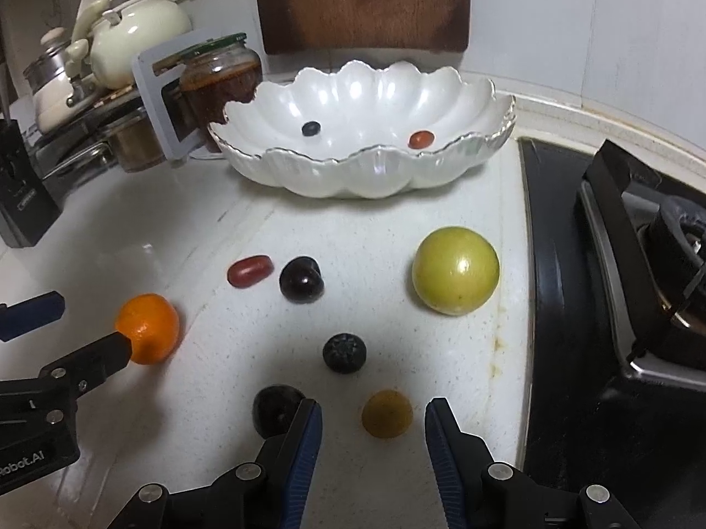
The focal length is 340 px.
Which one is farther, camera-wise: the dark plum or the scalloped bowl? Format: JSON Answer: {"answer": "scalloped bowl"}
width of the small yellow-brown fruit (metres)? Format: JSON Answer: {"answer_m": 0.024}
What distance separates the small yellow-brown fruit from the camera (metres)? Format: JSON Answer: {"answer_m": 0.145}
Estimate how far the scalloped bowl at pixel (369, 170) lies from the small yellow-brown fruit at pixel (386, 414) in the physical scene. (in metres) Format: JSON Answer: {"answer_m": 0.144}
